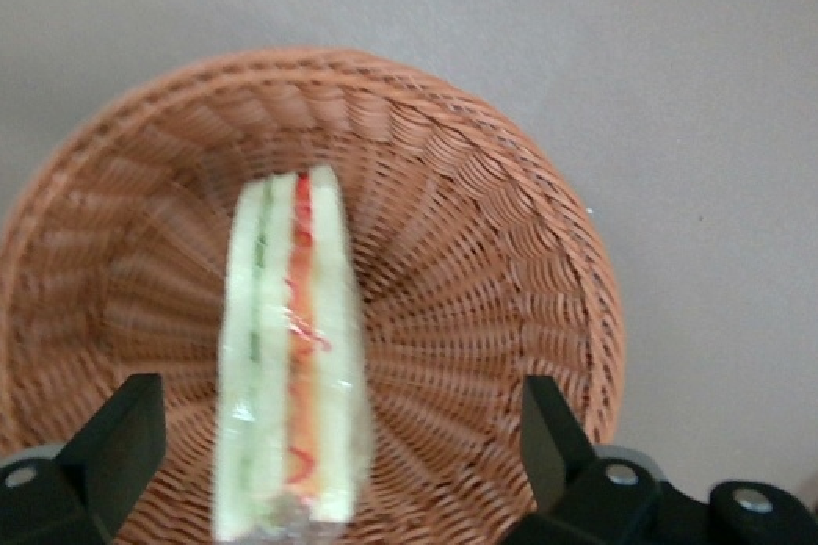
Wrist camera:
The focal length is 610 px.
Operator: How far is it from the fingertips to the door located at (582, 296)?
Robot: not visible
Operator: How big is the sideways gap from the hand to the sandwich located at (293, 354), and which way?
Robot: left by 2.5 cm
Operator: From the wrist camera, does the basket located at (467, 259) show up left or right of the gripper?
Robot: right
